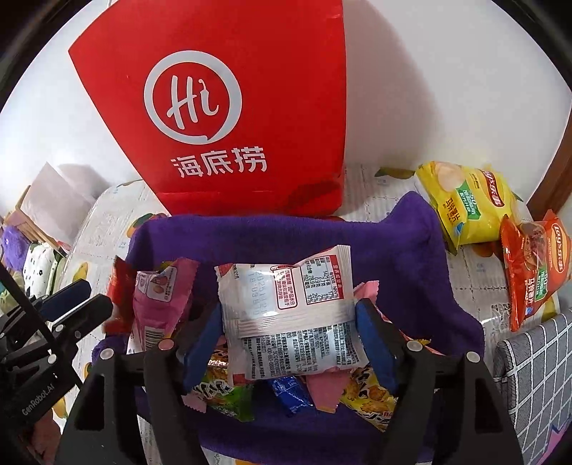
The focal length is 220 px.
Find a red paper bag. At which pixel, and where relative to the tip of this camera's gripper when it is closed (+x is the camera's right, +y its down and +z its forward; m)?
(229,107), offset (-0.045, -0.134, 0.002)

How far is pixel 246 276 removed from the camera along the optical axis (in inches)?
4.42

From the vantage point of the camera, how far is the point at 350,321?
0.10 metres

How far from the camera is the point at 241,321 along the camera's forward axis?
0.350ft

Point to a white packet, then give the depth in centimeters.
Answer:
[286,315], 10.5 centimeters

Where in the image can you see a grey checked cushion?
[536,376]

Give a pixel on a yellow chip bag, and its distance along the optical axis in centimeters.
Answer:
(465,204), 17.3 centimeters

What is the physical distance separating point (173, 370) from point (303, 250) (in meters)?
0.17

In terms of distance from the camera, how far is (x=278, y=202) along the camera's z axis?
8.60 inches

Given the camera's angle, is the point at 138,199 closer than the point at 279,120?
No

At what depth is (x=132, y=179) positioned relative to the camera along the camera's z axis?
13.98 inches

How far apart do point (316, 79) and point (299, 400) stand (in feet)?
0.66

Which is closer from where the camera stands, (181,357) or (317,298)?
(181,357)

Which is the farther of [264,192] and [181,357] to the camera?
[264,192]

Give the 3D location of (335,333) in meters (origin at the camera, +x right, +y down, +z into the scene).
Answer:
(0.023, 0.045, 0.103)

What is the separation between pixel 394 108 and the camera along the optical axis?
0.22 m

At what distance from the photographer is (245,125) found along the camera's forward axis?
14.5 cm

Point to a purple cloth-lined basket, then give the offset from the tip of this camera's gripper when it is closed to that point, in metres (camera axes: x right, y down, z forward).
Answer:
(286, 236), offset (-0.005, -0.043, 0.079)

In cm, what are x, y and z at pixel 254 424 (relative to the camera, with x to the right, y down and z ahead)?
(-3.1, 15.2, 13.6)

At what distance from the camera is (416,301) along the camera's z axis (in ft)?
0.57

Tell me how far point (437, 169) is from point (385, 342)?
225 mm

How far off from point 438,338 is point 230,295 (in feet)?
0.54

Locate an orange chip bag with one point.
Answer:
(533, 264)
